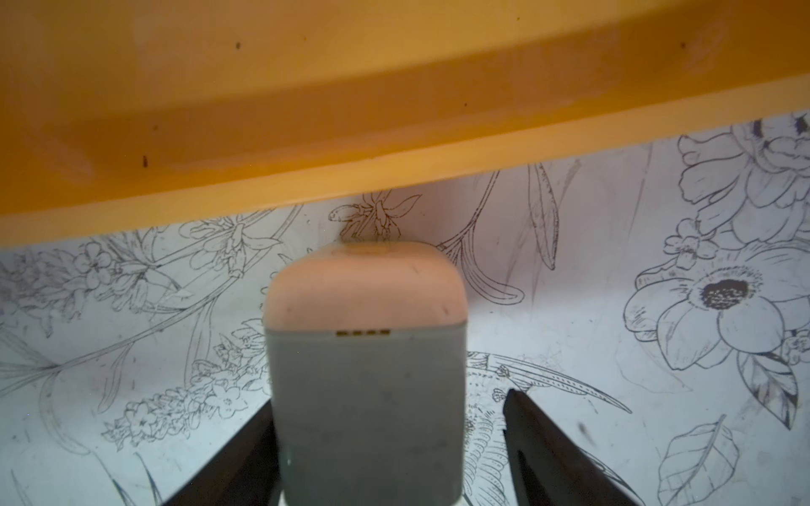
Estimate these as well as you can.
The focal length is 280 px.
what's the in-plane offset to the yellow tray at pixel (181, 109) from the tool tip's line
Use a full sentence. The end effector points straight at the yellow tray after shifting 10.7 cm to the left and 8.2 cm up.
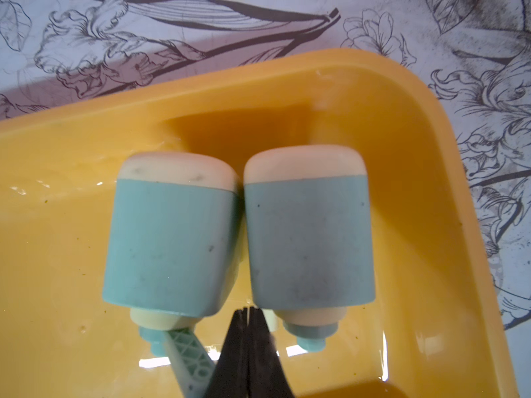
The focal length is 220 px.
what's the in-plane offset to the yellow tray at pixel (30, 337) from the tool tip's line
Use a full sentence. The end effector points straight at the yellow tray after shifting 17.6 cm to the left and 8.8 cm down.
